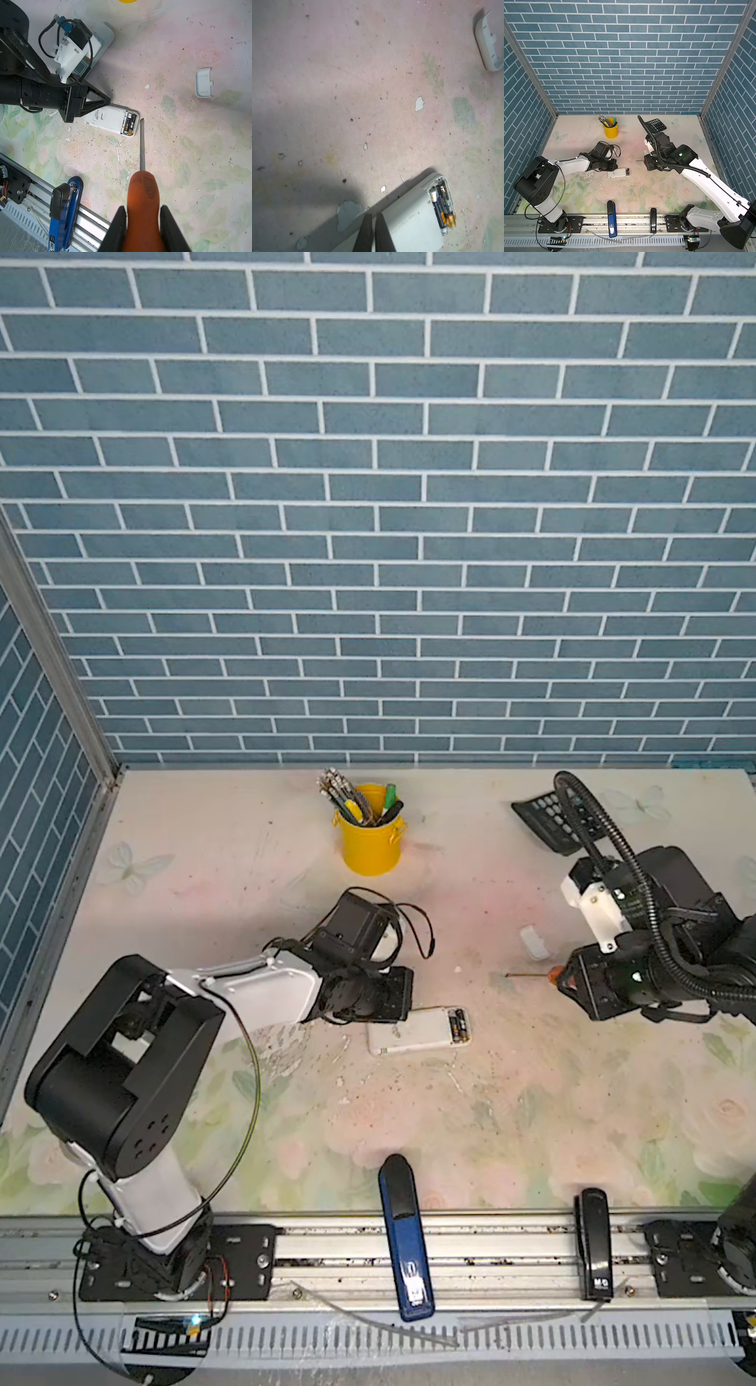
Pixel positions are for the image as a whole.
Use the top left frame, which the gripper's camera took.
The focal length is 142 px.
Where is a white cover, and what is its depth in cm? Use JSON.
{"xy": [203, 83], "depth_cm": 29.5}
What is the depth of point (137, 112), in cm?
32.8
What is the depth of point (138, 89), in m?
0.329
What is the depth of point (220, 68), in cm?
29.0
